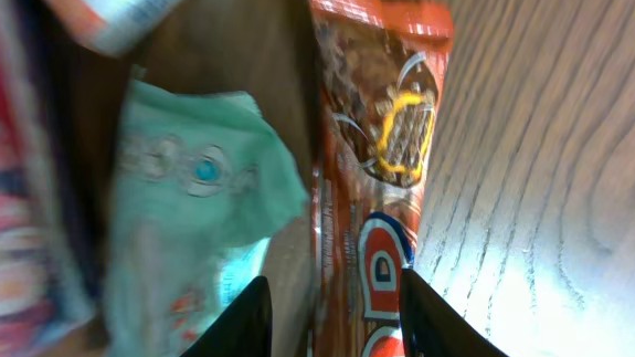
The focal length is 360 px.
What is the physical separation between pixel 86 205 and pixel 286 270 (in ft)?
0.260

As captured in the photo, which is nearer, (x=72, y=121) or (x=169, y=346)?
(x=169, y=346)

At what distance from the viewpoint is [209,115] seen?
102 mm

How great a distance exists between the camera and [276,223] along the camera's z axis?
0.099 meters

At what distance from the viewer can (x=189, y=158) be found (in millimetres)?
97

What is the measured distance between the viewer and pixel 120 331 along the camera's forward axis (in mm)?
108

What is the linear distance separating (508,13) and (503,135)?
45 mm

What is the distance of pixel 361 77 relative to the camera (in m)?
0.114

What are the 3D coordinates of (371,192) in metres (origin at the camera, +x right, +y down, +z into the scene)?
(0.017, 0.005, 0.115)

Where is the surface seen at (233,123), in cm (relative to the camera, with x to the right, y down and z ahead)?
(-2.3, -1.5, 9.9)

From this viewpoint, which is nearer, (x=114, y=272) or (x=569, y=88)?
(x=114, y=272)

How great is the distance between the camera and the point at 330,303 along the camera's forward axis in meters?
0.133

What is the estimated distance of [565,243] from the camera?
143 millimetres

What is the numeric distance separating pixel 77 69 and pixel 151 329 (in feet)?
0.313

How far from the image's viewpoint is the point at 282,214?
97 millimetres

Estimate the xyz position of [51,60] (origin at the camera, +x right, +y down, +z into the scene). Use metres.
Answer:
(-0.095, -0.042, 0.129)

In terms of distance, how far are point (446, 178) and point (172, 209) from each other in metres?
0.099

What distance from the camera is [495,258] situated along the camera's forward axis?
0.469 ft

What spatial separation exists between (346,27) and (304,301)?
103 mm

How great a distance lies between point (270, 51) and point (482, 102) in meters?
0.082

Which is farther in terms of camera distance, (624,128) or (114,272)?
(624,128)
